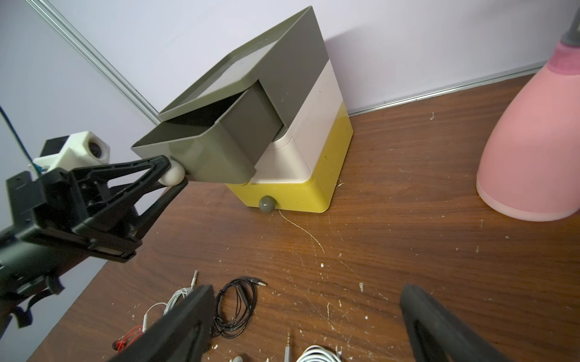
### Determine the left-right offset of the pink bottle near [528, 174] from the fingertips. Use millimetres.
Right 202 millimetres.

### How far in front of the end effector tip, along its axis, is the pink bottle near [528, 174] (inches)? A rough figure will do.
~4 inches.

